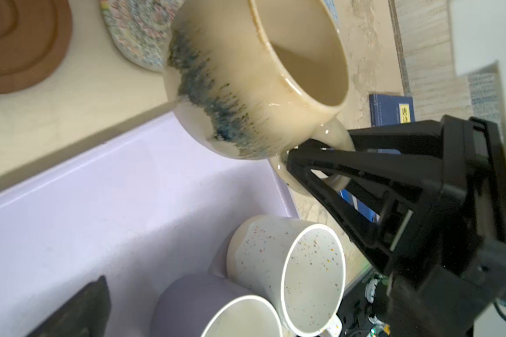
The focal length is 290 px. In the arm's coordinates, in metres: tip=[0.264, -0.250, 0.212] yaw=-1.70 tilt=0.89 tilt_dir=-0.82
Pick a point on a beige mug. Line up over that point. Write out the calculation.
Beige mug: pixel (253, 63)
Going straight down, the gripper lands at: (109, 234)
Gap right in the picture ≈ 0.012 m
Gap up in the picture ≈ 0.084 m
Picture right, in the arm's axes = (cos(yaw), sin(yaw)) = (cos(-1.70), sin(-1.70)) = (-0.129, -0.992)
Picture up, in the arm's axes = (-sin(yaw), cos(yaw)) = (0.992, -0.129)
Move = gap right · picture right + gap up · picture up = 0.012 · (-0.129, -0.992) + 0.084 · (0.992, -0.129) = (0.082, -0.023) m
New position = tip + move = (0.264, -0.250) + (0.082, -0.023) = (0.346, -0.273) m
Distance to move = √(0.082² + (-0.023)²) = 0.085 m
Lined up to begin with (within 0.02 m)? 0.085 ≥ 0.02, so no
